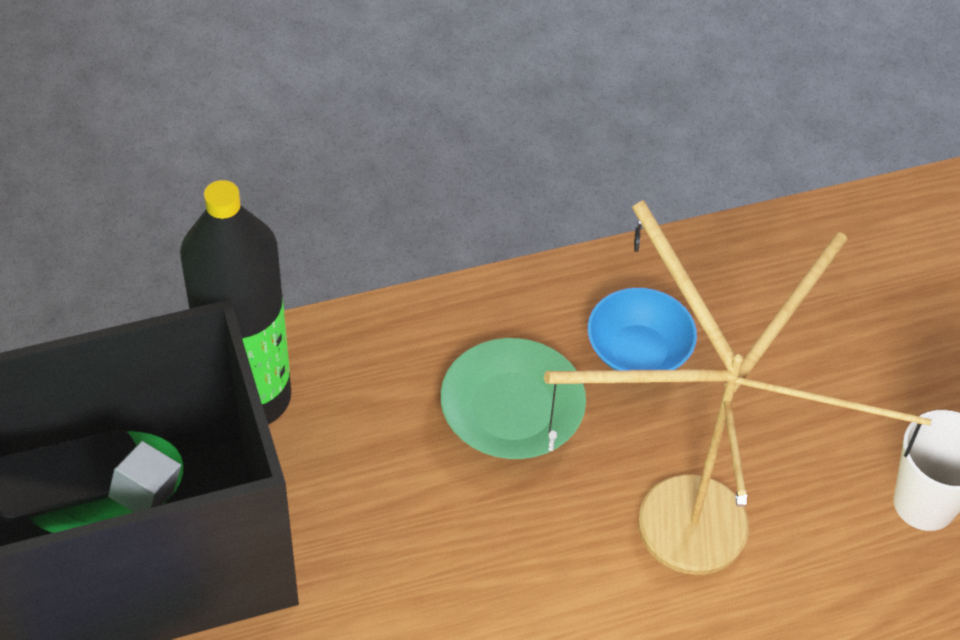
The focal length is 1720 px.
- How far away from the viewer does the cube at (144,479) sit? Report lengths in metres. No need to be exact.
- around 1.5 m
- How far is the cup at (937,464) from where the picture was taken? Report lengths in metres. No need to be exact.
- around 1.5 m
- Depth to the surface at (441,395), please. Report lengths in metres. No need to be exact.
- around 1.7 m
